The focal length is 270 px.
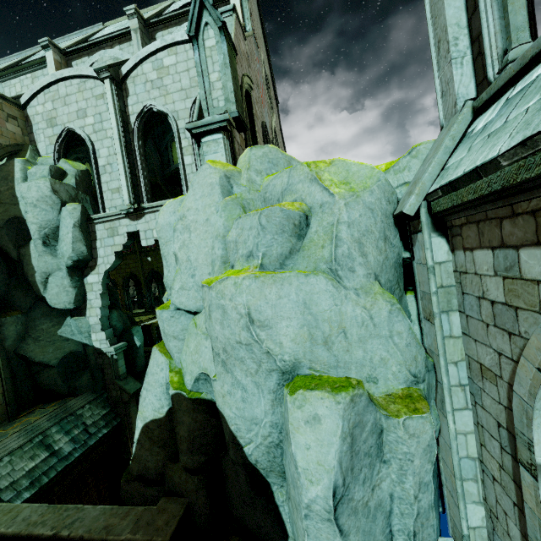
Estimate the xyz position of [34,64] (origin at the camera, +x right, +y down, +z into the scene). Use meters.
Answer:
(-14.93, -13.01, 17.09)

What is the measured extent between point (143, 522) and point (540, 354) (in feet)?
24.7

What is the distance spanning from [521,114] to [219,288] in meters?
4.20

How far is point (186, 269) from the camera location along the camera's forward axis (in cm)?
650

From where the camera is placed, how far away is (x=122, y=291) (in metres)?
31.6

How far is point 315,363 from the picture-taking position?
160 inches

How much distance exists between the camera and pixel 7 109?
1310 cm

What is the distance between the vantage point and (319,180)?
4781mm

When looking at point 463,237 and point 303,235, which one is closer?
point 463,237

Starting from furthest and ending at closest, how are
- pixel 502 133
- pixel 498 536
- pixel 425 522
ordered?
pixel 498 536, pixel 425 522, pixel 502 133

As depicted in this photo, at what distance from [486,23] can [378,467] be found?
20.3 feet

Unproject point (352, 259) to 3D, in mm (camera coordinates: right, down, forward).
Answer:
(1346, -173, 4418)

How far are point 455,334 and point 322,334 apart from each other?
6.93 feet

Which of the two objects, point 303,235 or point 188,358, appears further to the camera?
point 188,358

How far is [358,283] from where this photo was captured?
4406 millimetres

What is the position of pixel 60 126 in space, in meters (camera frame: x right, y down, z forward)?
(-10.53, -7.22, 13.55)

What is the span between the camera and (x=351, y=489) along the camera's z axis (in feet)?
11.1

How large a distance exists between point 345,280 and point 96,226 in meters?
13.3

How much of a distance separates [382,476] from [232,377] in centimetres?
259

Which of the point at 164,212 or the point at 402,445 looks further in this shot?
the point at 164,212

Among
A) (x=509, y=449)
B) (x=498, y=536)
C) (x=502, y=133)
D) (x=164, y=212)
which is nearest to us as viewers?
(x=502, y=133)

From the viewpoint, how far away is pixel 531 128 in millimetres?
2184

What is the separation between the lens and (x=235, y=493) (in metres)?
5.64
